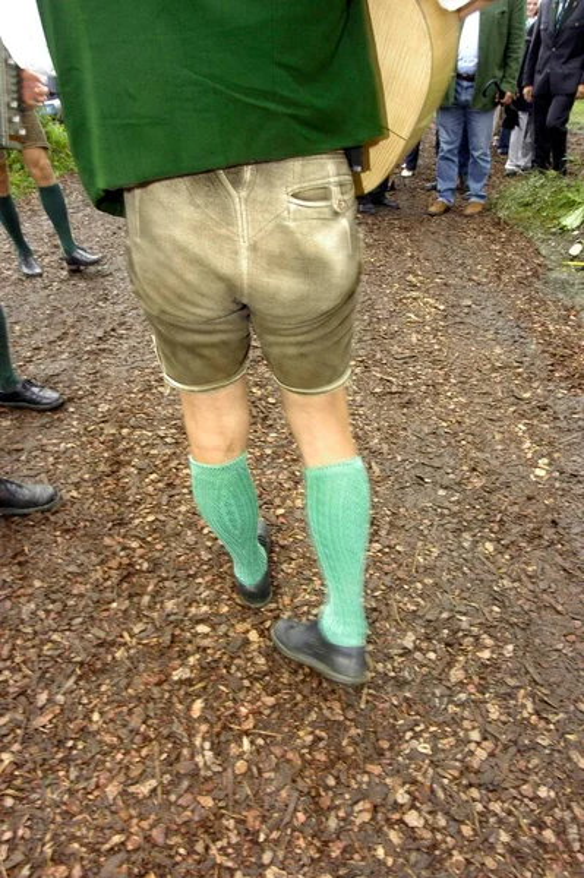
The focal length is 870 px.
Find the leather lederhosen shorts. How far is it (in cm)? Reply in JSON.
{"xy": [249, 272], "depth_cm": 142.9}
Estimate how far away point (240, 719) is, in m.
1.826
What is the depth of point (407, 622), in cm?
204.6
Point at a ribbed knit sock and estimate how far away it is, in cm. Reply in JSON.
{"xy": [340, 545], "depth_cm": 169.1}
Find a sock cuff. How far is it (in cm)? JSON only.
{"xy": [335, 467], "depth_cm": 162.6}
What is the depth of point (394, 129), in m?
1.461
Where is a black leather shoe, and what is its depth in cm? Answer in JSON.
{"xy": [319, 651], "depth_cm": 183.6}
